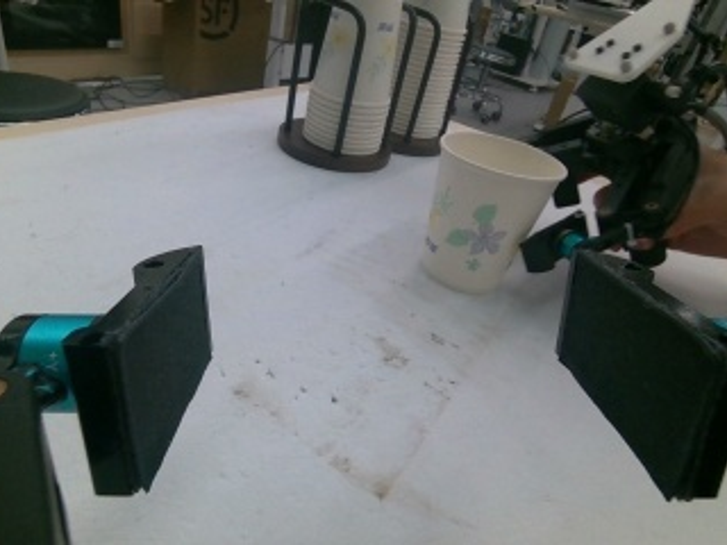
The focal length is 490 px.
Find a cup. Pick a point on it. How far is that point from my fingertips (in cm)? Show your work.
Where the fingertips would meet: at (385, 299), depth ~ 11.2 cm
Cup: at (498, 175), depth ~ 25.4 cm
Ahead = object depth - fingertip depth = 25.4 - 11.2 = 14.2 cm
Right of the fingertips ~ 7.2 cm
Down from the fingertips ~ -5.6 cm
Straight-line distance = sqrt(ahead**2 + right**2 + down**2) = sqrt(14.2**2 + 7.2**2 + (-5.6)**2) = 16.9 cm
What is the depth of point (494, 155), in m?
0.31
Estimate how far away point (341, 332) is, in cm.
24.9
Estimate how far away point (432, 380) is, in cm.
23.2
